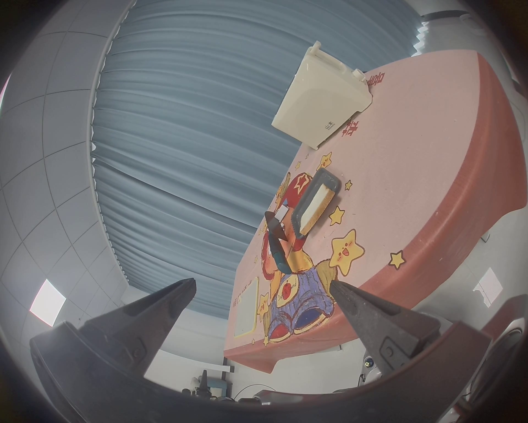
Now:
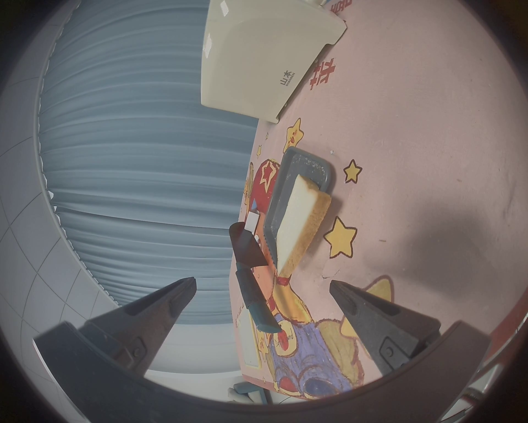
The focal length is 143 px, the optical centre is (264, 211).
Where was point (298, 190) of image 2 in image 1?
[320, 191]
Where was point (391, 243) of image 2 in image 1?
[357, 215]
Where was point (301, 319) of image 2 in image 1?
[306, 268]
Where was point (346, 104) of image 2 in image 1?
[355, 152]
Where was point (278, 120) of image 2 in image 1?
[317, 148]
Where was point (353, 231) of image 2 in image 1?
[343, 212]
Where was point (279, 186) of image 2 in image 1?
[308, 190]
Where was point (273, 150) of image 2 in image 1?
[309, 167]
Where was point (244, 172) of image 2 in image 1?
[280, 179]
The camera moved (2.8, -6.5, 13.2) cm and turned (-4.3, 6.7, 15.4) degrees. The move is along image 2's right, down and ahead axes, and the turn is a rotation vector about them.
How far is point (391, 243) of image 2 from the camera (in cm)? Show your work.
Match in image 1: (357, 215)
Lens distortion: too large to triangulate
Estimated depth ≈ 7.4 cm
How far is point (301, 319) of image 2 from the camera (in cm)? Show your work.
Match in image 1: (306, 268)
Lens distortion: too large to triangulate
Estimated depth ≈ 14.9 cm
